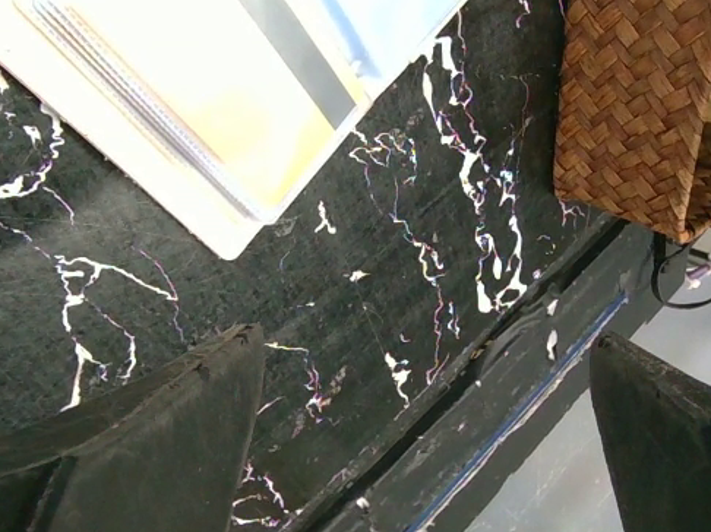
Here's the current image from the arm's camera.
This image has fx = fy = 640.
The woven basket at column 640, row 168 is on the left or the right of the end effector? Format: JSON -> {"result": "right"}
